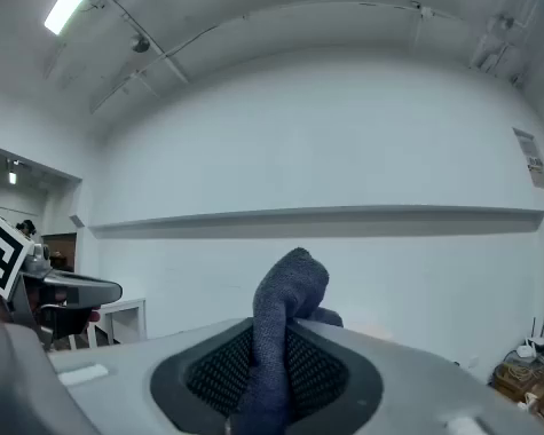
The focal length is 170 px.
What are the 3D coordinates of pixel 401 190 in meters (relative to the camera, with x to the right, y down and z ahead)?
(0.742, -0.169, 0.863)

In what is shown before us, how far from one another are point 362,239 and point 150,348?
1141 millimetres

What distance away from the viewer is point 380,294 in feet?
2.949

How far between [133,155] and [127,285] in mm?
1421

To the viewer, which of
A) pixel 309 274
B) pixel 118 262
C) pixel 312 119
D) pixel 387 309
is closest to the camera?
pixel 309 274

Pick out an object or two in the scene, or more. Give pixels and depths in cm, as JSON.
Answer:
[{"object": "cloth", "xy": [277, 311], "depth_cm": 9.3}]

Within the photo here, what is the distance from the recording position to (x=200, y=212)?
1155mm

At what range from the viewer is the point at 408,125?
0.938m

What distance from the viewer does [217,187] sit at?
1.166 metres

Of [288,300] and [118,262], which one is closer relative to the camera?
[288,300]

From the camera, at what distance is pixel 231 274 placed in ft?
3.824

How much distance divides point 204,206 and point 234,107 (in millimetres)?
878

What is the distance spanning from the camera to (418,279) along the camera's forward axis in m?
0.855

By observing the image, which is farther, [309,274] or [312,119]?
[312,119]

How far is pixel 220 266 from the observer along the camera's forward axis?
1200mm

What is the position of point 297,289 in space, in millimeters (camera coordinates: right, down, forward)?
(16, 45, 102)

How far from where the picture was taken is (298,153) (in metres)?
1.071

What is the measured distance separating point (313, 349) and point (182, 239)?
1.486 meters
